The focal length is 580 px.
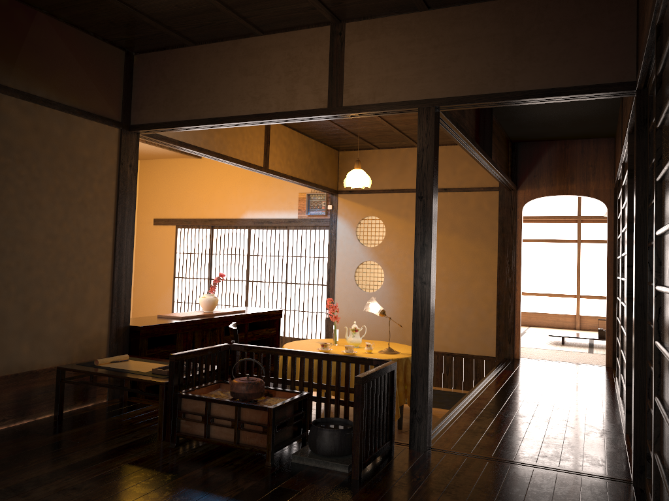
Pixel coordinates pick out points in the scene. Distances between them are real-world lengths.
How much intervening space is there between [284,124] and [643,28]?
4.38 m

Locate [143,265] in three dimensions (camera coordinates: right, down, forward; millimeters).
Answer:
(-3054, 503, 9254)

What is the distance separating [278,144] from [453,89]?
334 centimetres

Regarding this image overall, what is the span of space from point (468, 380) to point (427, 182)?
14.2ft

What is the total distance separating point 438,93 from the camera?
11.2 feet

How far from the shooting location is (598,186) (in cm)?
659

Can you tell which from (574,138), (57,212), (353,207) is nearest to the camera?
(57,212)

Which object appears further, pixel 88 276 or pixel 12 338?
pixel 88 276

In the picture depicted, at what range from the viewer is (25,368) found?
362 cm

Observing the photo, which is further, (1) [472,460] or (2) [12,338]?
(2) [12,338]

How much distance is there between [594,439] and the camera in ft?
12.0

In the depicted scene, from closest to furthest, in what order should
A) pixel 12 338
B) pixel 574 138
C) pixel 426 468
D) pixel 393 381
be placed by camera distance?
1. pixel 426 468
2. pixel 393 381
3. pixel 12 338
4. pixel 574 138

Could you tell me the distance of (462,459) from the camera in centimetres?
319

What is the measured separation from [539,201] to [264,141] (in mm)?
10568

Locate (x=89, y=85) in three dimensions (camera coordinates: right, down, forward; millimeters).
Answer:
(-1712, -1041, 4052)

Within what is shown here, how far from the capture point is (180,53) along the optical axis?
4.23 m

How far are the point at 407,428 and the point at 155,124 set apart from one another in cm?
345

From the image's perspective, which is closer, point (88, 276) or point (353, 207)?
point (88, 276)

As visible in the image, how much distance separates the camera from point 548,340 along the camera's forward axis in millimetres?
8700

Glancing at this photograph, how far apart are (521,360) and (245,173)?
4.58 metres

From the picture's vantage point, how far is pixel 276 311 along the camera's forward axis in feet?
20.4

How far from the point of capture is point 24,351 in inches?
142

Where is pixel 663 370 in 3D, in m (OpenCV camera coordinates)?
(1.10, 0.46, 1.93)
